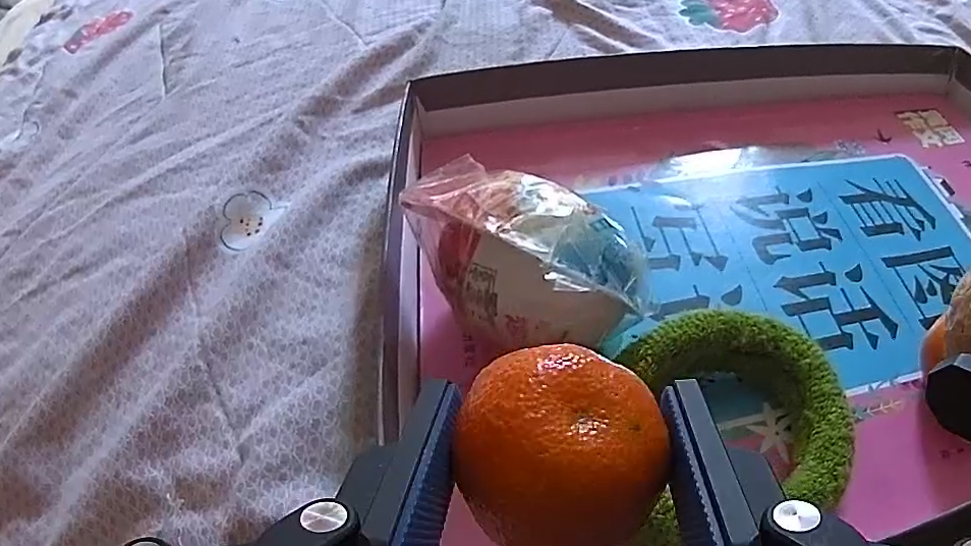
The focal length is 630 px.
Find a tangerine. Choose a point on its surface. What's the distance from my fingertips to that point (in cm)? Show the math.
Where the fingertips would meet: at (566, 398), depth ~ 13.1 cm
Tangerine: at (563, 448), depth ~ 9.5 cm
Ahead = object depth - fingertip depth = 9.5 - 13.1 = -3.6 cm
Right of the fingertips ~ 0.0 cm
Down from the fingertips ~ -0.1 cm
Straight-line distance = sqrt(ahead**2 + right**2 + down**2) = sqrt((-3.6)**2 + 0.0**2 + (-0.1)**2) = 3.6 cm
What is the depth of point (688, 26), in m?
0.366
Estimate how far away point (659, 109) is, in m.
0.293
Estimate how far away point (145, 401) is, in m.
0.176
